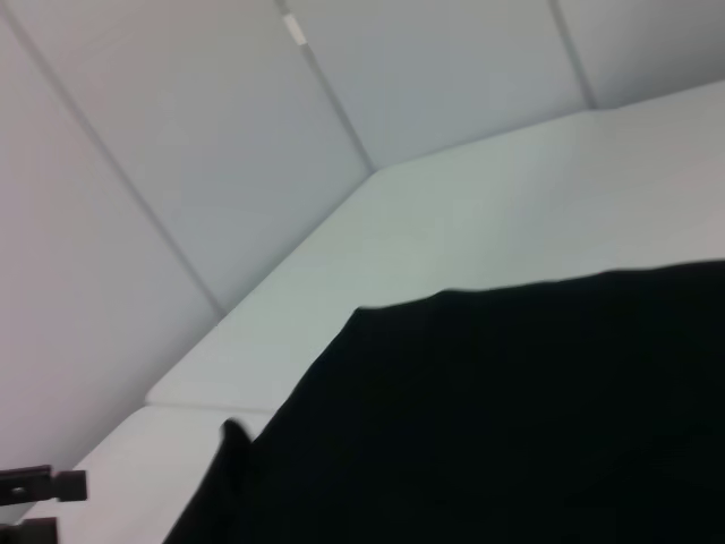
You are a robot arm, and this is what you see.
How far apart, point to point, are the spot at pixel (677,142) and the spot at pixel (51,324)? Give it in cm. 73.2 centimetres
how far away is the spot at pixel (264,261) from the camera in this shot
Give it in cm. 102.7 centimetres
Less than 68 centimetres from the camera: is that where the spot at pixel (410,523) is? Yes
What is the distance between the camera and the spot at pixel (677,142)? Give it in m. 0.716 metres
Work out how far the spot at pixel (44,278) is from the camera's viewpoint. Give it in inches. 32.3 inches
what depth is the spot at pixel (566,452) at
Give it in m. 0.424 metres
